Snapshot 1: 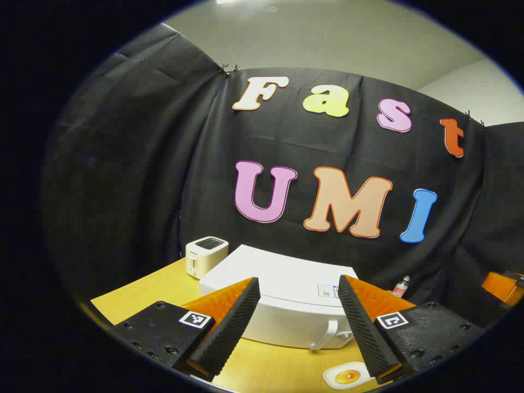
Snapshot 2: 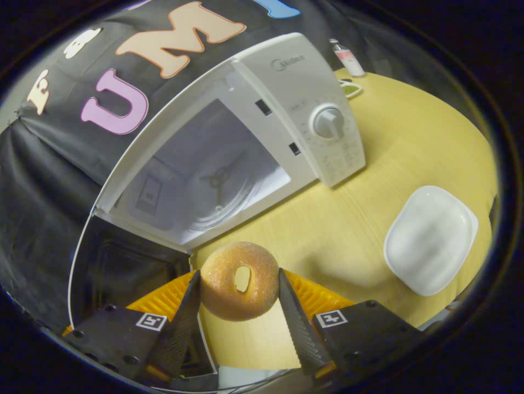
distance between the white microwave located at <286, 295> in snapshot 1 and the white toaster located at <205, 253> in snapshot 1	42 centimeters
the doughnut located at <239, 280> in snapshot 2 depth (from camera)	27 centimeters
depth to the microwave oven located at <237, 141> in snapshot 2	44 centimeters
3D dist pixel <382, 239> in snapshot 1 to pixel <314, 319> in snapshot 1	55 centimeters
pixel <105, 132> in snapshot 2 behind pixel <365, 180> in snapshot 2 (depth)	18 centimeters
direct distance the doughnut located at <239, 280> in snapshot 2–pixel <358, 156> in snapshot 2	30 centimeters
